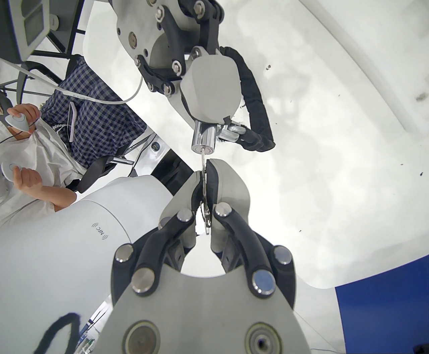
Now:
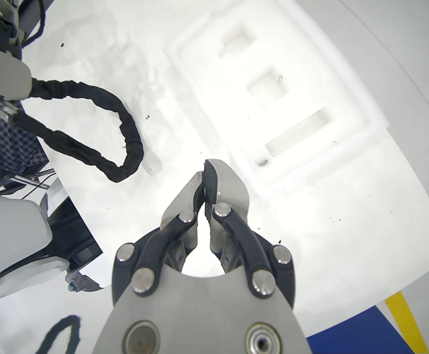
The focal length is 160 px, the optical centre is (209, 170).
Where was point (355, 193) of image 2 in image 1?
out of view
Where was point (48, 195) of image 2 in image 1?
[137, 168]
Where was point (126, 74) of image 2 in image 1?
[233, 23]
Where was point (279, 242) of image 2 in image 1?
[415, 175]
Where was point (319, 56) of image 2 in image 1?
out of view
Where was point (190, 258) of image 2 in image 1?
[320, 200]
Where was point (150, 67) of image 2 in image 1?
[263, 7]
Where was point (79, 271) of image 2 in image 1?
hidden
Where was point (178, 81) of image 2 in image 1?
[303, 18]
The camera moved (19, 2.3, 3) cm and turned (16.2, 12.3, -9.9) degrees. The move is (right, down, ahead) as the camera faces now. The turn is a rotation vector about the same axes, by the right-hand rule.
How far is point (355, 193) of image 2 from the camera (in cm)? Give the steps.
Same point in image 1: out of view, so can't triangulate
Depth by eye ≈ 24.8 cm
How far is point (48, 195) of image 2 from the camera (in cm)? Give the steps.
Same point in image 1: (137, 168)
Lens distortion: too large to triangulate
Depth by eye ≈ 77.3 cm
